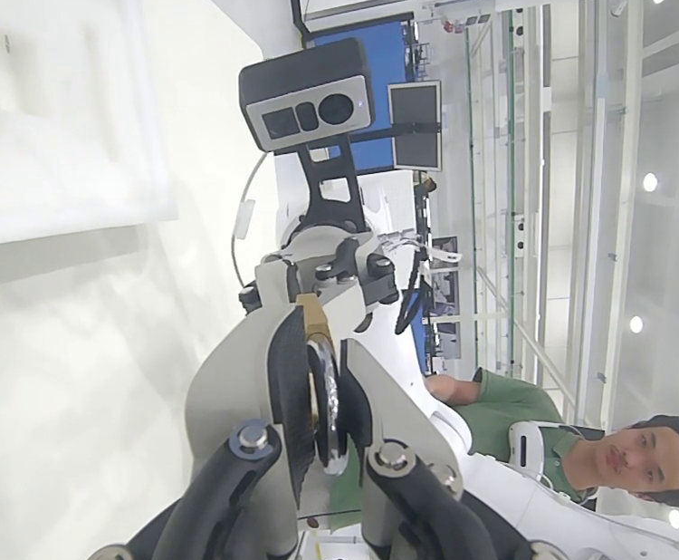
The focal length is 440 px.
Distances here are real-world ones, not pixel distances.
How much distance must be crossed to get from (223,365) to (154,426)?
0.381 meters

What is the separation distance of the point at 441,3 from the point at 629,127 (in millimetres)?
2045

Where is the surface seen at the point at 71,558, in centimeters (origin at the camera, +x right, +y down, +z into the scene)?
(-21.2, 21.6, 29.8)

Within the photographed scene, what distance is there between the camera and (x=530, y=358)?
5190mm

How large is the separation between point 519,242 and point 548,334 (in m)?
1.181

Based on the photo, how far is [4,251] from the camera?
285 millimetres

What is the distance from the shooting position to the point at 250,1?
2.658m

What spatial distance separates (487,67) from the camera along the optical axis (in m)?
4.646

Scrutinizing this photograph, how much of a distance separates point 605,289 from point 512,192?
137.8 cm

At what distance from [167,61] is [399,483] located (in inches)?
21.81

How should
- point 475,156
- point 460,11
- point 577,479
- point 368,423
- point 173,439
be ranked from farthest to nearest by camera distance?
point 475,156
point 460,11
point 577,479
point 173,439
point 368,423

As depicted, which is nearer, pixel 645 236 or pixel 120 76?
pixel 120 76

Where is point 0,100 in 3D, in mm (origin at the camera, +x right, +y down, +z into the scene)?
(-204, -109, 260)

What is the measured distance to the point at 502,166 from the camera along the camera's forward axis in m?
4.860

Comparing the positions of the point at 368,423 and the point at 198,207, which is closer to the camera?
the point at 368,423

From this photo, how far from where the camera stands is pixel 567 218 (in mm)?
4805

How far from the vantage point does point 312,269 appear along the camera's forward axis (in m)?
0.238

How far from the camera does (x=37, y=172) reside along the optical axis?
10.96 inches

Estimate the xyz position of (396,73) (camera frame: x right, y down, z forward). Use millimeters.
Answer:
(422, -1534, 3459)

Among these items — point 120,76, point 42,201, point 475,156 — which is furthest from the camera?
point 475,156

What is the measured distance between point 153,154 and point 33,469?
284mm

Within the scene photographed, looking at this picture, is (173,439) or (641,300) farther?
(641,300)

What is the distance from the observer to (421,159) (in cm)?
211.3
